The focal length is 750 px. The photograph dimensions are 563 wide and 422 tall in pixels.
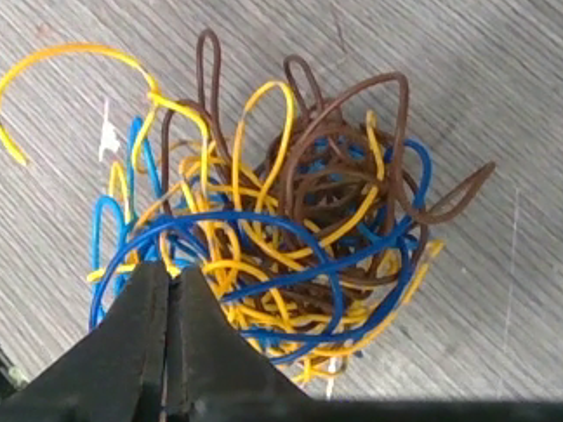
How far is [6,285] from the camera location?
0.978ft

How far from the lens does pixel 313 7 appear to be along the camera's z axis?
0.252 m

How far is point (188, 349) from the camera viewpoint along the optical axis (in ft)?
0.317

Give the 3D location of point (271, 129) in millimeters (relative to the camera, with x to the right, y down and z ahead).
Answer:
(-4, -28, 259)

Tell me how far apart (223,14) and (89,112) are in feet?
0.210

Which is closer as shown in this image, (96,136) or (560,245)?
(560,245)

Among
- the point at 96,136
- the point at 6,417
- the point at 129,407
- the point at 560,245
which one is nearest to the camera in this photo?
the point at 6,417

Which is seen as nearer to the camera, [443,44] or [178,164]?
[443,44]

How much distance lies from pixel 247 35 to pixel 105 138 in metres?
0.067

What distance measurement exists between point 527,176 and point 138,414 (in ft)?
0.613

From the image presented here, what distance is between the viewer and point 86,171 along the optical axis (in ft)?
0.929

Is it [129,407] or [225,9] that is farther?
[225,9]

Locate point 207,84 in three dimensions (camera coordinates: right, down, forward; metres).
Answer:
(-0.027, -0.045, 0.264)

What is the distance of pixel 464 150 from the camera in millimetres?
242

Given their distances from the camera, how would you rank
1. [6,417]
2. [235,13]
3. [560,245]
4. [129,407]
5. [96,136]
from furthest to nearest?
[96,136] → [235,13] → [560,245] → [129,407] → [6,417]

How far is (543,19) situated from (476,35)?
0.74 inches

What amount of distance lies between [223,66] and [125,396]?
19.6cm

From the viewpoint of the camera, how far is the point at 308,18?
0.253 meters

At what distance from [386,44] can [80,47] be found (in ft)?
0.378

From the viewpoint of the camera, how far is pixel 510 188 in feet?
0.783

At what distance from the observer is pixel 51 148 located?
0.287 m

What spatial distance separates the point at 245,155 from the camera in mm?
263

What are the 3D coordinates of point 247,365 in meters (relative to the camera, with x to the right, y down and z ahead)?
(-0.004, 0.019, 0.093)
